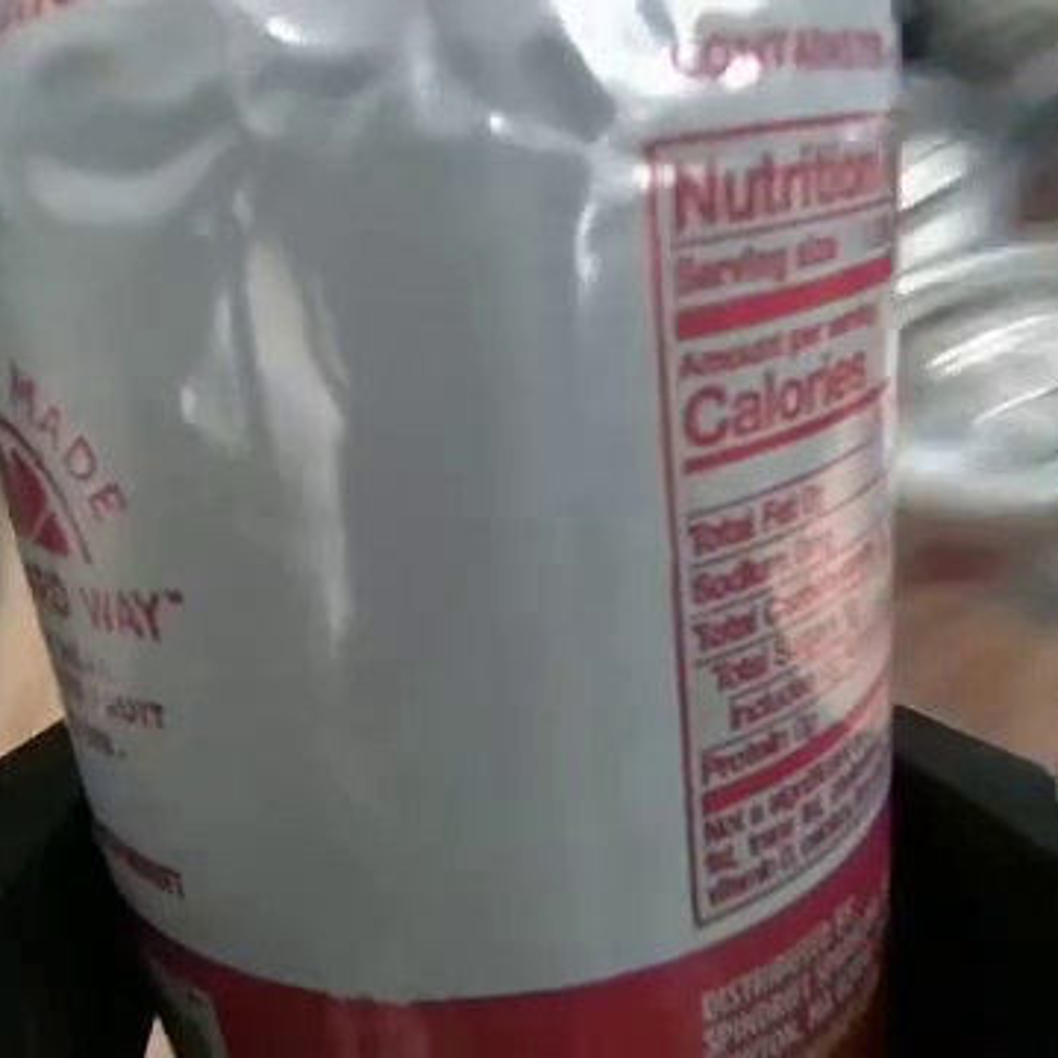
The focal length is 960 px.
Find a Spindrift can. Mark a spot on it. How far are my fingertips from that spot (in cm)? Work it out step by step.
Where the fingertips would meet: pixel (508, 691), depth ~ 10.9 cm
Spindrift can: pixel (418, 268), depth ~ 5.1 cm
Ahead = object depth - fingertip depth = 5.1 - 10.9 = -5.8 cm
Right of the fingertips ~ -1.0 cm
Down from the fingertips ~ -3.2 cm
Straight-line distance = sqrt(ahead**2 + right**2 + down**2) = sqrt((-5.8)**2 + (-1.0)**2 + (-3.2)**2) = 6.7 cm
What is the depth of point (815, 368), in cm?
5.9
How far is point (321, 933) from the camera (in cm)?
6.1
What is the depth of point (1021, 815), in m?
0.07
